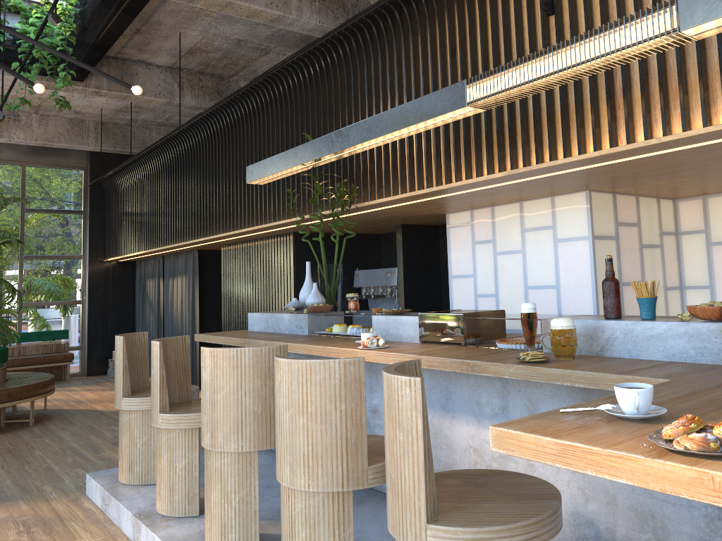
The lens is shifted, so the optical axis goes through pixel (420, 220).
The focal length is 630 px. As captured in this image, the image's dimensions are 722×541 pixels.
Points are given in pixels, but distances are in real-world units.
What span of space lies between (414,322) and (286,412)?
1.29m

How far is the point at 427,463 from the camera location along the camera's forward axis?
5.84 feet

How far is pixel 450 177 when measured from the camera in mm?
4337

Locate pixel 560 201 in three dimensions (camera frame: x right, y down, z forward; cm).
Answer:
(108, -15, 484)

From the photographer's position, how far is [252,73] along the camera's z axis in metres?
8.86

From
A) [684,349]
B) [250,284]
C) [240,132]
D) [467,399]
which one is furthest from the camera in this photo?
[250,284]

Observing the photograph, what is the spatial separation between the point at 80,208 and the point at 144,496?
9011 millimetres

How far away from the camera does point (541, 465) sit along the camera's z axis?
286cm

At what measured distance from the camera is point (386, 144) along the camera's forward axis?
4906 mm

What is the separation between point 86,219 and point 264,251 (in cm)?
572

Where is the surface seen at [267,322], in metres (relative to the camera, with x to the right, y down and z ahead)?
(-1.23, 0.82, 5.02)

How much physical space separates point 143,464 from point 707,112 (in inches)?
157

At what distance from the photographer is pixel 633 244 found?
4956 mm

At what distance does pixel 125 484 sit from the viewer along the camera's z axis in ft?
13.6

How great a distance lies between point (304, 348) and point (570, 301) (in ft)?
6.83

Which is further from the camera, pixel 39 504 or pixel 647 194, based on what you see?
pixel 647 194

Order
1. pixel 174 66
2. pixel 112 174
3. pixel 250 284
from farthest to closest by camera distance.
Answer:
pixel 112 174 → pixel 174 66 → pixel 250 284

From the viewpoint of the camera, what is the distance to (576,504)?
2707 mm

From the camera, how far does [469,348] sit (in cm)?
316

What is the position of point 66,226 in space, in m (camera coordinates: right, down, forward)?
(-6.37, 0.11, 11.26)

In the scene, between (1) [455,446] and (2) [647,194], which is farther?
(2) [647,194]

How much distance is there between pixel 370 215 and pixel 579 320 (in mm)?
3227

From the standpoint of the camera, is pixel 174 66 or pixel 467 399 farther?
pixel 174 66
